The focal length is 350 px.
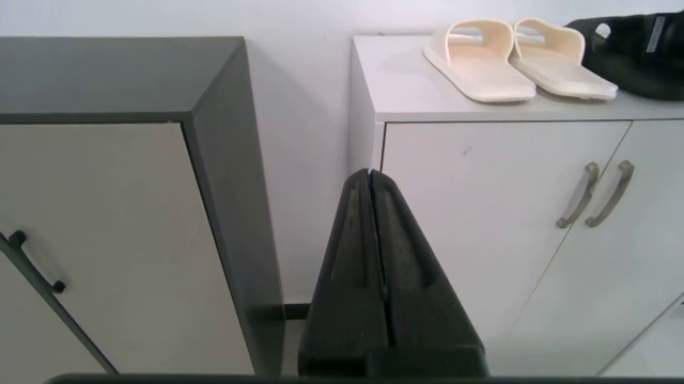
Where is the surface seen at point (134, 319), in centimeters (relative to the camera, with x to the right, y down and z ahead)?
(-29.3, 17.6, 49.5)

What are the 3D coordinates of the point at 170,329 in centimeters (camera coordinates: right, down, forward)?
(-25.0, 19.7, 51.4)

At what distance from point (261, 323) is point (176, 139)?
1.365 ft

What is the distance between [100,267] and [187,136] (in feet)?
0.753

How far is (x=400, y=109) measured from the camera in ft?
1.099

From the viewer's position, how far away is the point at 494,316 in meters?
0.543

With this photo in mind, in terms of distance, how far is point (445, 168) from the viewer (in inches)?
14.28

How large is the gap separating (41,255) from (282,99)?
38.6 cm

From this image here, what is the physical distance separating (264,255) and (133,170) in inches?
14.22

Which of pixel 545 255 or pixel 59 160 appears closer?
pixel 59 160

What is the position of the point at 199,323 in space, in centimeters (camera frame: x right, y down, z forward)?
(-20.4, 18.6, 50.7)

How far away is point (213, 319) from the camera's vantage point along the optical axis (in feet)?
1.656

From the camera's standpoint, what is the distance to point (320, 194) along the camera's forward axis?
2.322 ft

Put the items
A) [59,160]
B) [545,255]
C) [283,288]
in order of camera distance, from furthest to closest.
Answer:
[283,288], [545,255], [59,160]

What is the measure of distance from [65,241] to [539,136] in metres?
0.522

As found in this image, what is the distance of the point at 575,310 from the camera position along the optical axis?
546mm

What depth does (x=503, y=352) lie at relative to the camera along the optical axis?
629 mm

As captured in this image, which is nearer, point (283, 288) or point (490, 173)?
point (490, 173)

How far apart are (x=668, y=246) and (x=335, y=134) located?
0.504 metres

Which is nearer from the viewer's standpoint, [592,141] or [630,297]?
[592,141]

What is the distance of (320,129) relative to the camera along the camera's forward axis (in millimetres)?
621

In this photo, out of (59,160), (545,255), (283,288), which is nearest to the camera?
(59,160)

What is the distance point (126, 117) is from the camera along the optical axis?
1.036 feet
